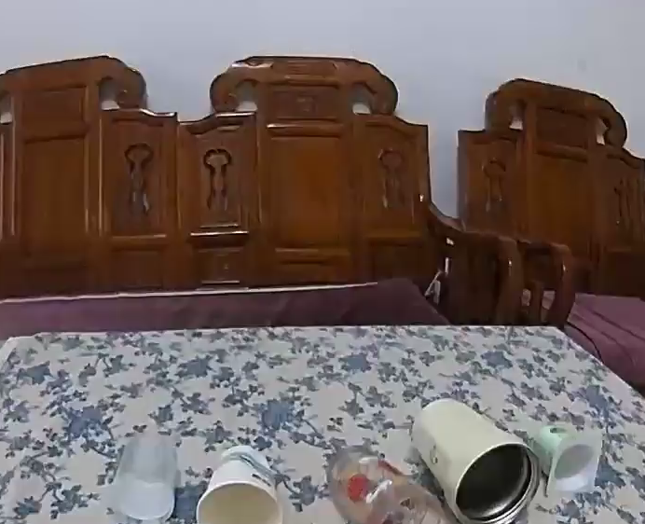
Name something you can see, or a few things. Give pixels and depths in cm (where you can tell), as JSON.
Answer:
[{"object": "white paper cup", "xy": [240, 507], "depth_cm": 42.8}, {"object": "clear plastic cup", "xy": [146, 479]}, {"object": "carved wooden sofa", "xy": [164, 201], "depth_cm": 153.1}, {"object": "small pale green cup", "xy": [570, 454], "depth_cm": 52.3}, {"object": "cream steel-lined mug", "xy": [473, 464]}]

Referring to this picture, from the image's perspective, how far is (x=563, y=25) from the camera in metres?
1.66

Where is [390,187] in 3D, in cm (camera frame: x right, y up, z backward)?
(19.2, 21.3, -161.6)

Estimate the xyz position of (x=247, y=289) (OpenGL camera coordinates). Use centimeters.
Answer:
(-19.6, -7.1, -149.5)

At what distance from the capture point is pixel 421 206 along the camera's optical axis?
162.6 cm

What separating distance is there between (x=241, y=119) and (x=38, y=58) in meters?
0.63

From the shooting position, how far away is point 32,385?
0.70 meters

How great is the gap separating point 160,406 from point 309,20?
4.179 feet

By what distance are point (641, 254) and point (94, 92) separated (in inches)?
68.50

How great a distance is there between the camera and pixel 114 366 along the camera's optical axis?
773mm

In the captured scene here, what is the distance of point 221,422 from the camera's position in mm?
633

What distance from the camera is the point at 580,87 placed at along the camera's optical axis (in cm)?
170.0

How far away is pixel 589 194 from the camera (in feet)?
5.57

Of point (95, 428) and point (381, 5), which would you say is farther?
point (381, 5)

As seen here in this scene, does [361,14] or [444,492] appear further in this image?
[361,14]

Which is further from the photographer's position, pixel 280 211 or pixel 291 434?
pixel 280 211

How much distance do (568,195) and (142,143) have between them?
1.27 meters

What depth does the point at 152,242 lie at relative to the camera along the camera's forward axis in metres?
1.51
